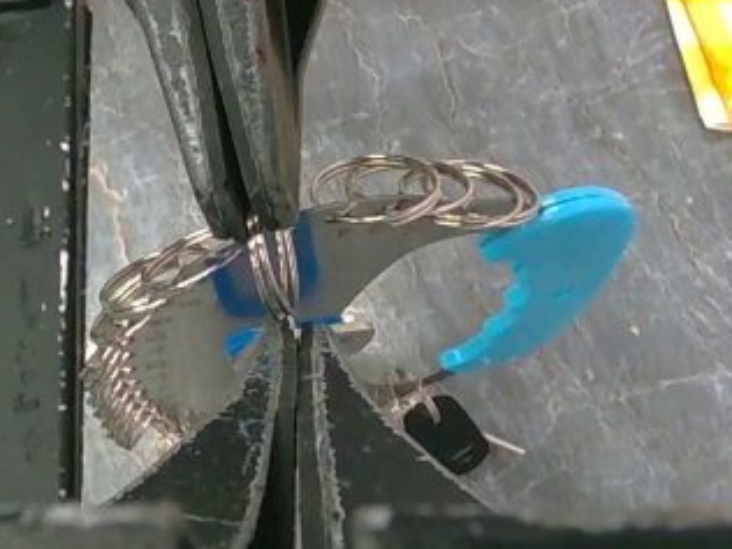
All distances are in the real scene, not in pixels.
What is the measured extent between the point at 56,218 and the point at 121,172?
0.110 ft

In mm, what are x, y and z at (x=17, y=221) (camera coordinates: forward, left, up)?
(372, 147, 22)

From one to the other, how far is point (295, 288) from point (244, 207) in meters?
0.025

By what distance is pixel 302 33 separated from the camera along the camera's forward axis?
0.144m

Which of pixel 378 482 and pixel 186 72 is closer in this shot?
pixel 378 482

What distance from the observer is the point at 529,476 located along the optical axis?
344 mm

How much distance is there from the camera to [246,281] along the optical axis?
0.478 ft

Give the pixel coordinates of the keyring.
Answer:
(538,260)

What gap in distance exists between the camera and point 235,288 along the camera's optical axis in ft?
0.483

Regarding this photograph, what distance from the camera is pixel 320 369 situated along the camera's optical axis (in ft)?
0.416

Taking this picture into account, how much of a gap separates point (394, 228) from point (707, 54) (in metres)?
0.289

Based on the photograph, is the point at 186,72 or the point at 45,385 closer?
the point at 186,72

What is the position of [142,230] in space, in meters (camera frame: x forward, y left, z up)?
(0.374, 0.094, 0.018)

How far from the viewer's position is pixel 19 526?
0.113ft

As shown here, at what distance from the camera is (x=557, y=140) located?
1.277 ft

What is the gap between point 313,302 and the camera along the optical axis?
0.152m

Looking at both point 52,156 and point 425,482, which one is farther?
point 52,156

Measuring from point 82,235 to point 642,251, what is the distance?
0.756ft
